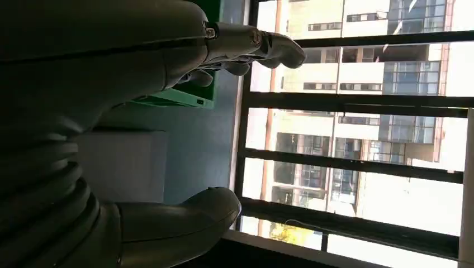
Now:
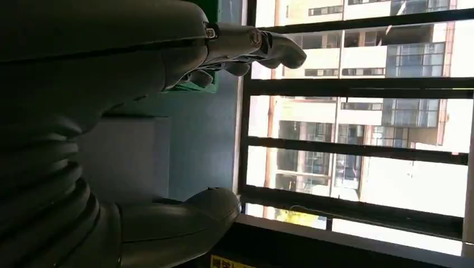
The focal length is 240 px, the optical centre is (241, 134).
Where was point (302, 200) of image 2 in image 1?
[298, 214]
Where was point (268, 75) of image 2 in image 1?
[267, 86]
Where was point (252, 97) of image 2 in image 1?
[250, 109]
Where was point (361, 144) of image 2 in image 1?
[358, 158]
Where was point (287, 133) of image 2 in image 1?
[284, 145]
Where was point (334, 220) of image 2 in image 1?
[330, 236]
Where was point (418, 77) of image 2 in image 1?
[414, 95]
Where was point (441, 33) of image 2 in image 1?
[437, 52]
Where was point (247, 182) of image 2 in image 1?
[243, 195]
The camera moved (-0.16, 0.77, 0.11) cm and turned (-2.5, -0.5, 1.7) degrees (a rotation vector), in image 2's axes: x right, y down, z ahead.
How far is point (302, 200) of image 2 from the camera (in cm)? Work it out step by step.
In image 1: (298, 214)
Lens distortion: small
With the camera's turn undone = (298, 214) rotated by (2.5, 0.5, -1.7) degrees = (302, 201)
Parallax in y = 201 − 200 = 1 px, too small to triangulate
Depth by eye ≈ 201.4 cm
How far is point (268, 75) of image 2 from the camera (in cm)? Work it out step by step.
In image 1: (267, 86)
Lens distortion: small
With the camera's turn undone = (267, 86) rotated by (2.5, 0.5, -1.7) degrees = (268, 74)
Parallax in y = 74 − 75 = -1 px, too small to triangulate
Depth by eye ≈ 206.8 cm
